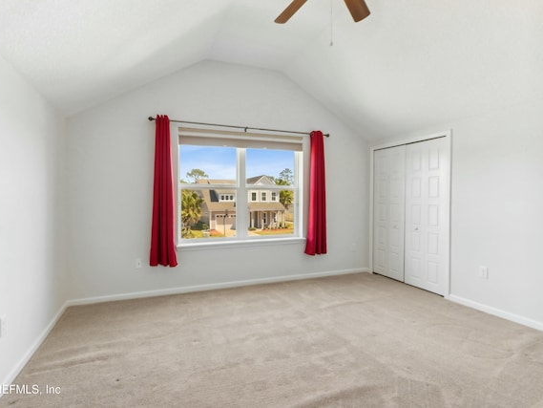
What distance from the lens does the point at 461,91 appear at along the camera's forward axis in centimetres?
315

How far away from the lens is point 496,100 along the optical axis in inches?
121

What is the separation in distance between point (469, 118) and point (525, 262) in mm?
1582

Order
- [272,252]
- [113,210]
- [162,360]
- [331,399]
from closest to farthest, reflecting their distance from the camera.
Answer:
[331,399], [162,360], [113,210], [272,252]

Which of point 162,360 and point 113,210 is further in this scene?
point 113,210

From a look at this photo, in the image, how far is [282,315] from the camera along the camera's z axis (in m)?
3.05

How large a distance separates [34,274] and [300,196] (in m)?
3.25

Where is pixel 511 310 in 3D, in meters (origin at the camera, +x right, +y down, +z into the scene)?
(2.37, 1.05, 3.08)

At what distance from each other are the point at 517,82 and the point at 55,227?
15.0ft

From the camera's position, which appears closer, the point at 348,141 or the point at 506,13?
the point at 506,13

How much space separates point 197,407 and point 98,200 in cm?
255

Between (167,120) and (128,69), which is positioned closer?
(128,69)

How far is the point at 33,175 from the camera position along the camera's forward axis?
233cm

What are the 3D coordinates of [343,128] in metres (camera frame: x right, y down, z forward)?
(1.09, -1.16, 4.68)

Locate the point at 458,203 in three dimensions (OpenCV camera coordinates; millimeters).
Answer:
(2152, -11, 3561)

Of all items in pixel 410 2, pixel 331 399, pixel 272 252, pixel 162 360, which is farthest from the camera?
pixel 272 252

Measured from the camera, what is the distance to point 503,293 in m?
3.14

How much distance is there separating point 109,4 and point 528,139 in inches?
144

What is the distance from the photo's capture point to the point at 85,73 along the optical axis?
2.46m

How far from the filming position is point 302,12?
9.76ft

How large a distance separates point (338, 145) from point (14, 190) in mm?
3914

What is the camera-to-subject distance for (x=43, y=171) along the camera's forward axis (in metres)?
2.56

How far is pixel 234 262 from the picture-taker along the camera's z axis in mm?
4015
